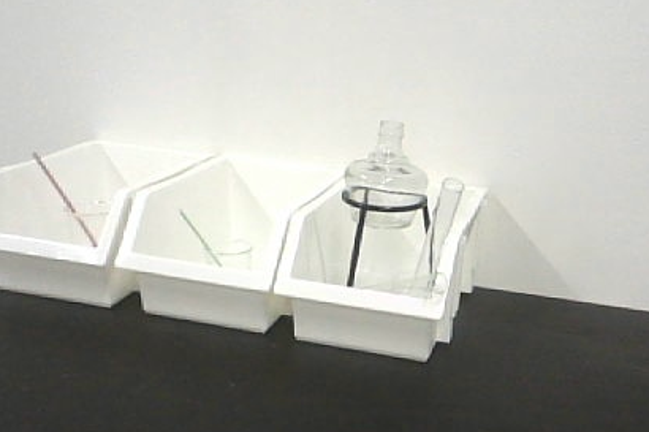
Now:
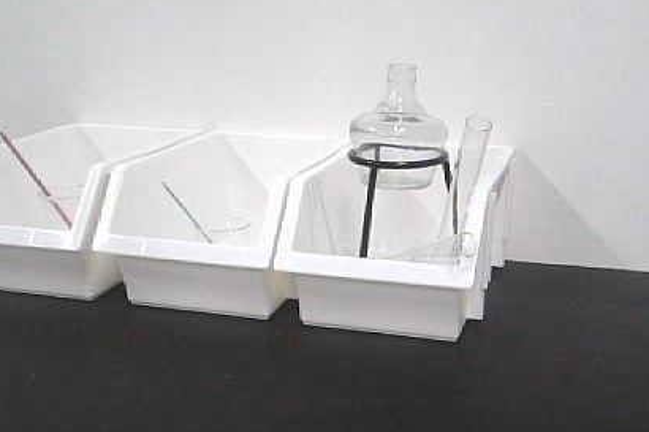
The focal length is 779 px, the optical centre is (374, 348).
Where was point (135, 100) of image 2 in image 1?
[150, 123]
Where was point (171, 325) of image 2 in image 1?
[182, 334]
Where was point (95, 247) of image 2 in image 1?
[118, 264]
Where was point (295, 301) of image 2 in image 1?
[289, 318]
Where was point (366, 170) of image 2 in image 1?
[356, 210]
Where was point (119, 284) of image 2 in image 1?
[134, 293]
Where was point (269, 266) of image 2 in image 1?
[270, 290]
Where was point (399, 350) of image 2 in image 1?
[378, 367]
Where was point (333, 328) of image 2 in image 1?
[321, 344]
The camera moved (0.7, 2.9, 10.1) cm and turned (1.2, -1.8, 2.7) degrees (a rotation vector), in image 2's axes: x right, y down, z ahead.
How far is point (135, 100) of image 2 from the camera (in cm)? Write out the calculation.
In image 1: (150, 123)
Lens distortion: small
Corrected for the turn = (150, 123) rotated by (-1.2, 1.8, -2.7) degrees = (168, 152)
Shift in y = 152 - 100 = 52 px
Pixels from centre = 152 - 348 = -196 px
Depth = (focal length * move down - pixels from centre * move ahead) / shift = (779 * 2.9 - (-196) * 10.1) / 52 = (2259.1 - (-1979.6)) / 52 = 4238.7 / 52 = 81.5 cm
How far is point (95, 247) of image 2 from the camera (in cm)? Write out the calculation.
In image 1: (118, 264)
Lens distortion: small
Corrected for the turn = (118, 264) rotated by (-1.2, 1.8, -2.7) degrees = (142, 293)
Shift in x = 142 - 95 = 47 px
Pixels from centre = 142 - 374 = -232 px
Depth = (focal length * move right - pixels from centre * move ahead) / shift = (779 * 0.7 - (-232) * 10.1) / 47 = (545.3 - (-2343.2)) / 47 = 2888.5 / 47 = 61.5 cm
